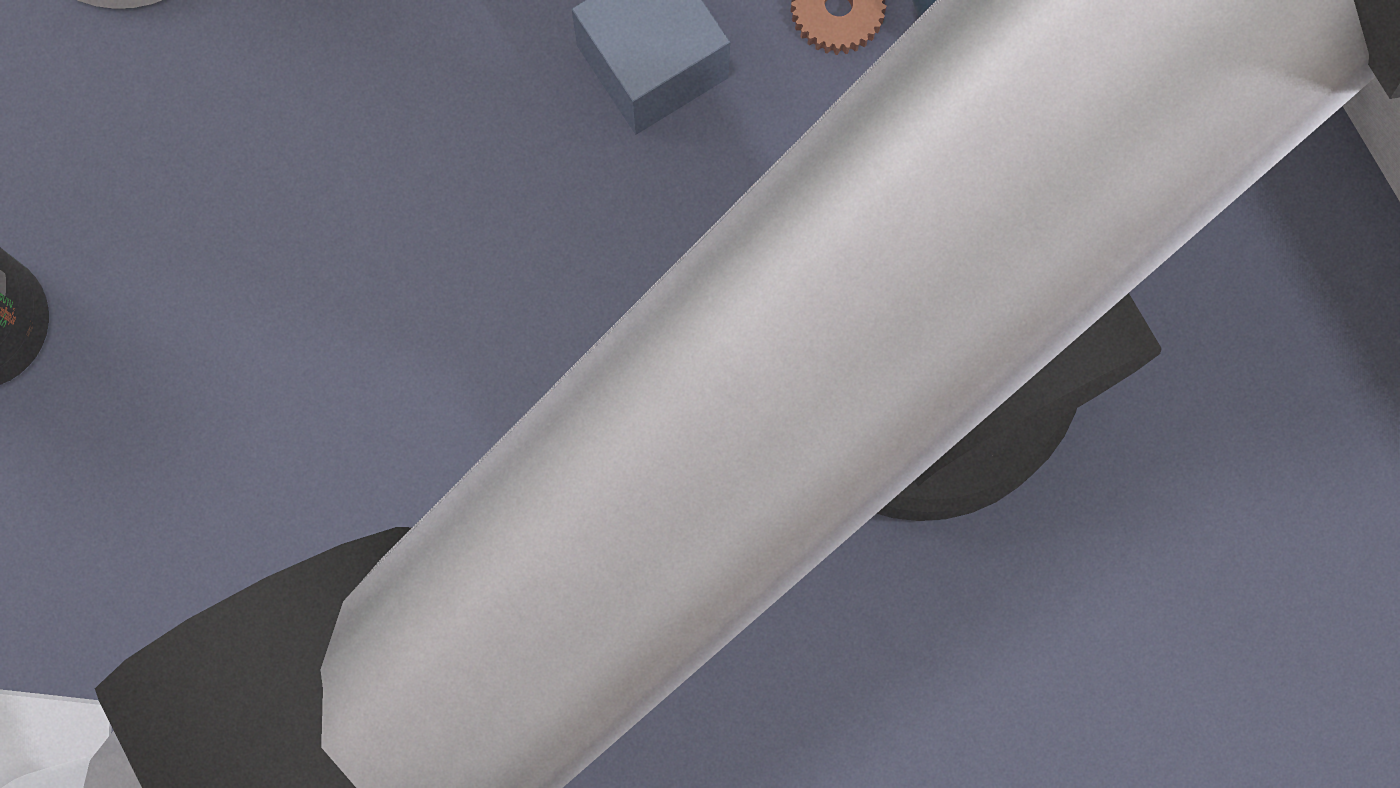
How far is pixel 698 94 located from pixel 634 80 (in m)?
0.047

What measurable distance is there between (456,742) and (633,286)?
378 mm

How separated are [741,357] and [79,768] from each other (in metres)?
0.261

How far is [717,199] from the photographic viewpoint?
83.7 cm

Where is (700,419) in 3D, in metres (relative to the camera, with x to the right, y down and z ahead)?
(0.000, 0.005, 0.430)

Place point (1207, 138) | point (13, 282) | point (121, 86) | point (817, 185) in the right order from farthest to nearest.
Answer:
point (121, 86) → point (13, 282) → point (817, 185) → point (1207, 138)

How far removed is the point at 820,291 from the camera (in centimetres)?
41.4

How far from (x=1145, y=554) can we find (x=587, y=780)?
0.732 feet

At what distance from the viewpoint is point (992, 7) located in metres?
0.396

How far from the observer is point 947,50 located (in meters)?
0.401

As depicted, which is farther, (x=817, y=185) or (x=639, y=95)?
(x=639, y=95)

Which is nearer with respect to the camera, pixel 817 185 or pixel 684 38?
pixel 817 185

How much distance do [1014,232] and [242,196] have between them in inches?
19.56

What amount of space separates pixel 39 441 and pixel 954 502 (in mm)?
342

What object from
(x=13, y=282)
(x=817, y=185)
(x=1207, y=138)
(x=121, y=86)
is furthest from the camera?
(x=121, y=86)

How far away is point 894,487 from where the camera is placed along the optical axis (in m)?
0.446

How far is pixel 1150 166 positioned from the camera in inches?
15.38

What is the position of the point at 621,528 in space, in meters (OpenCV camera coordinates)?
(-0.016, 0.027, 0.442)

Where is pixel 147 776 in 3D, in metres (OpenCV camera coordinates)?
(-0.127, 0.088, 0.503)

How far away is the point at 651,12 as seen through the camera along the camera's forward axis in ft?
2.642

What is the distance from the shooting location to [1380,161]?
0.817m

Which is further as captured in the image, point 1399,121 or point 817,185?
point 1399,121

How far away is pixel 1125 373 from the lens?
0.687m
